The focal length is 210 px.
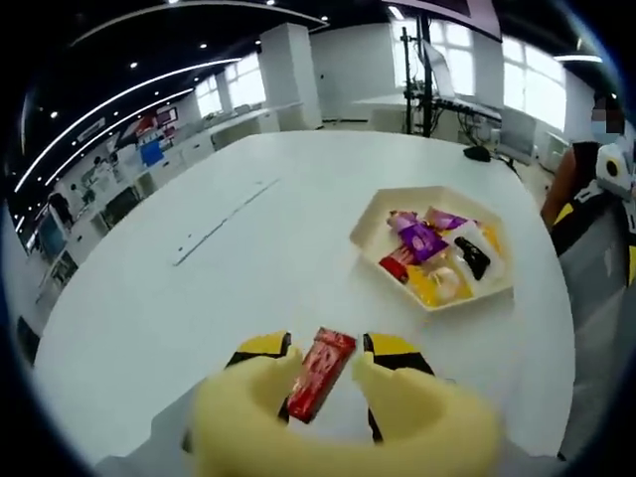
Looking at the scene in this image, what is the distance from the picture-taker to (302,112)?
11.269ft

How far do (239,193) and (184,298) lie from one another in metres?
0.268

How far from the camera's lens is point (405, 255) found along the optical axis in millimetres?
207

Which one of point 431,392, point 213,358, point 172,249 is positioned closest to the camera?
point 431,392

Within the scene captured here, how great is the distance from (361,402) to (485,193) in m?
0.404

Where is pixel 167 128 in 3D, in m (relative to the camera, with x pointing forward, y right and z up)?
(3.176, -3.597, 2.554)

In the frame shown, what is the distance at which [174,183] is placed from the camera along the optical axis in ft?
2.051

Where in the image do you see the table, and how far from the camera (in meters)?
[199, 298], 0.221 meters

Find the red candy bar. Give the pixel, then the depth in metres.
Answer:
[320,372], 0.139 metres

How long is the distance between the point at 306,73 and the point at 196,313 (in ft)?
14.543

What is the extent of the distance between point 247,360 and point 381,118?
2319mm

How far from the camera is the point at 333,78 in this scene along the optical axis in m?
3.580

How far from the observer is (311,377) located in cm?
13.6

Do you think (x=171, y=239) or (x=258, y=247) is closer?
(x=258, y=247)

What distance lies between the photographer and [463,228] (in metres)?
0.206

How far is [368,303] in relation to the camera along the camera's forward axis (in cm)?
19.6

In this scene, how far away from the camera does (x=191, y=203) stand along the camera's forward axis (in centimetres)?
43.6

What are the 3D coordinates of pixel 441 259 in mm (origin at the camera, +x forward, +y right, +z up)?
(186, 114, -18)

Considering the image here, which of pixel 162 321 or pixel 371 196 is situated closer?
pixel 162 321
